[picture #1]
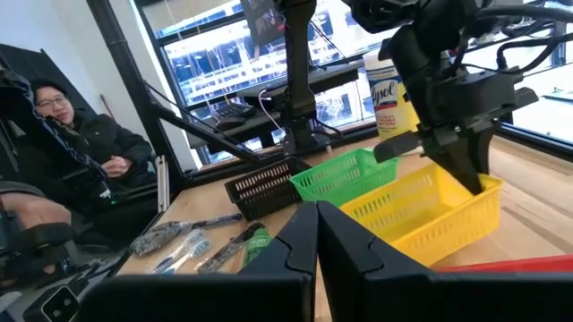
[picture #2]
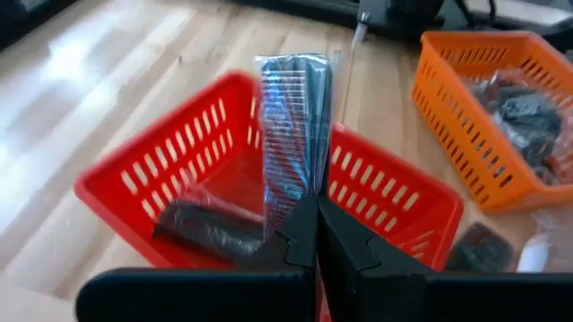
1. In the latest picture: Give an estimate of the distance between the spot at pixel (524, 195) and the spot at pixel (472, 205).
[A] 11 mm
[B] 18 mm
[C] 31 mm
[C] 31 mm
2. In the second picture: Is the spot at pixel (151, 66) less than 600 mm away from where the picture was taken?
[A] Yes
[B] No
[A] Yes
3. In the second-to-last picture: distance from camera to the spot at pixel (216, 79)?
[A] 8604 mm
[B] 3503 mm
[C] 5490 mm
[B] 3503 mm
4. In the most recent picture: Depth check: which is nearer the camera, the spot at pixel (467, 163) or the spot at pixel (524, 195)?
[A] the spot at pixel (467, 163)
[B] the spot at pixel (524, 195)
[B] the spot at pixel (524, 195)
